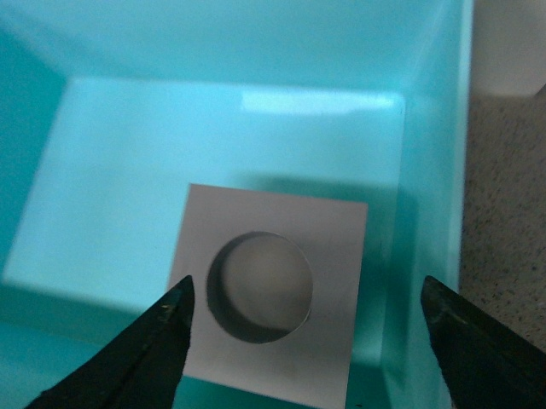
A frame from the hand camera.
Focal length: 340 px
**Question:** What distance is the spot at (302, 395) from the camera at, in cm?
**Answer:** 14.3

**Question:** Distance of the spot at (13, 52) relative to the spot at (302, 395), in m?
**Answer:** 0.320

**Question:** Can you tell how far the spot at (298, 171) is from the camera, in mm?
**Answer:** 251

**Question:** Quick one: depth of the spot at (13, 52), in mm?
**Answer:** 264

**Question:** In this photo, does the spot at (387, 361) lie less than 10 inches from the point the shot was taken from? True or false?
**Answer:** True

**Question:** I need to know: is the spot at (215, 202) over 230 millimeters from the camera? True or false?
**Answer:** False

